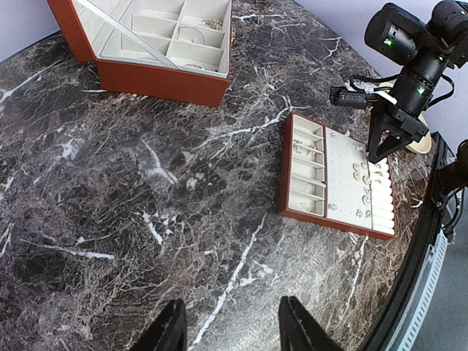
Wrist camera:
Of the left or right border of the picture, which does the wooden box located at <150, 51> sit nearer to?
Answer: left
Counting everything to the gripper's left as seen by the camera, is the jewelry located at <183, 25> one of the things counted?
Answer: yes
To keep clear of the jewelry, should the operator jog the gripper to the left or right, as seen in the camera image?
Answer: right
